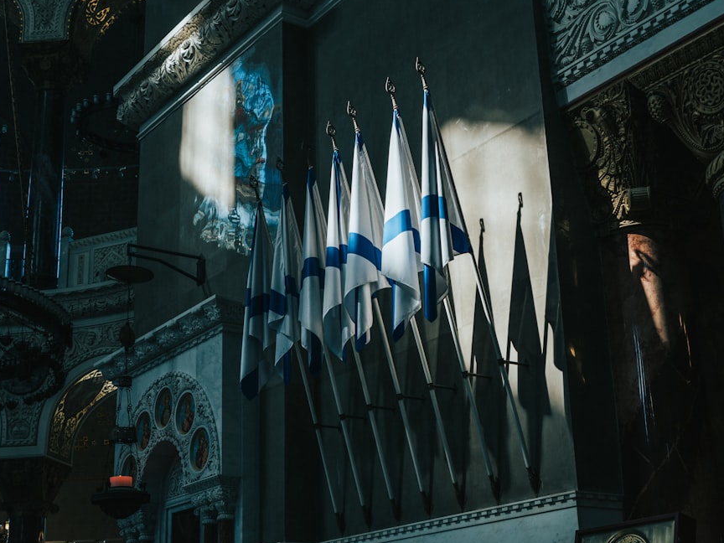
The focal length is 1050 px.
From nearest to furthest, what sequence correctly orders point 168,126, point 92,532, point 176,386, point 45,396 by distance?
point 176,386 → point 168,126 → point 45,396 → point 92,532

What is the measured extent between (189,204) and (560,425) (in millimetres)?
5565

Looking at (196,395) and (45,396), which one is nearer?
(196,395)

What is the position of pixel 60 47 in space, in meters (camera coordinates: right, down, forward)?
(-4.99, -3.71, 17.47)

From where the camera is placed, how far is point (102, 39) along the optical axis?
22.1 meters

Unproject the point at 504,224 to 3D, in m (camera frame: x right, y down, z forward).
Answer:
(0.98, -0.32, 7.27)

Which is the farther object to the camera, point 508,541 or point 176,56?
point 176,56

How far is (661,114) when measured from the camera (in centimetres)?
658

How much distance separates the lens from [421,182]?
7161 mm

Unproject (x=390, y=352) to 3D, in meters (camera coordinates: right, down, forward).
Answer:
(0.22, 0.61, 7.98)

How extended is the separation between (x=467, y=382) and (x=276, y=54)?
173 inches

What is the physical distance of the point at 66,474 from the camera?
17.6 m

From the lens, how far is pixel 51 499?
56.2 feet

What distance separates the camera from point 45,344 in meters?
12.4

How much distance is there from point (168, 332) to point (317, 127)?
2388 millimetres

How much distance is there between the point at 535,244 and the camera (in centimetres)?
697

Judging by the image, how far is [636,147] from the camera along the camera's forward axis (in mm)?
6945

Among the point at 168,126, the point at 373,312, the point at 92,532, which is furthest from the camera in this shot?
the point at 92,532

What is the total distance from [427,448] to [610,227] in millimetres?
2051

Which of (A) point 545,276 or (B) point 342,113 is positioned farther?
(B) point 342,113

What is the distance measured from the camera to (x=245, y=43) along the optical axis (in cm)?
1052

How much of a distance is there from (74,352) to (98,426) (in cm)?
473

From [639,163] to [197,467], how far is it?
4.75 m
